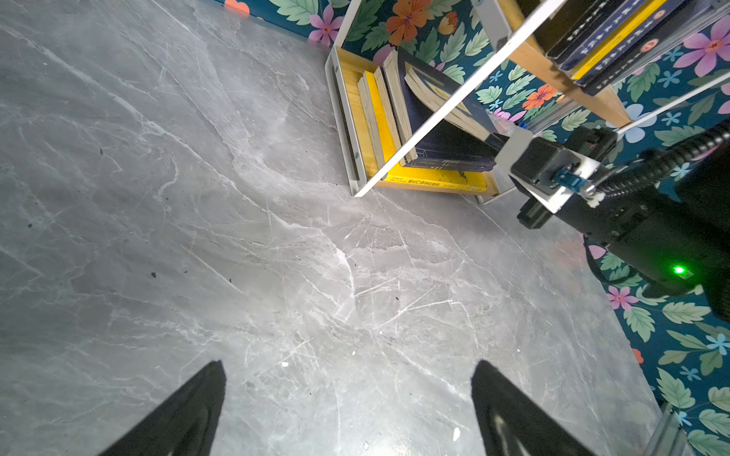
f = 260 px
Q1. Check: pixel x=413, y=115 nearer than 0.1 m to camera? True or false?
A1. false

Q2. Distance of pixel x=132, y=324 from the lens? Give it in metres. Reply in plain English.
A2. From where the picture was taken, pixel x=132, y=324 is about 0.183 m away.

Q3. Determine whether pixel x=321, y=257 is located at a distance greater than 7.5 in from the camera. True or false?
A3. true

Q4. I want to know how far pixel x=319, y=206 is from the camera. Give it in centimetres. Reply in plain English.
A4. Seen from the camera, pixel x=319, y=206 lies at a depth of 29.7 cm.

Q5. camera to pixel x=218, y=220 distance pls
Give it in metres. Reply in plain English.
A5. From where the picture was taken, pixel x=218, y=220 is about 0.236 m away.

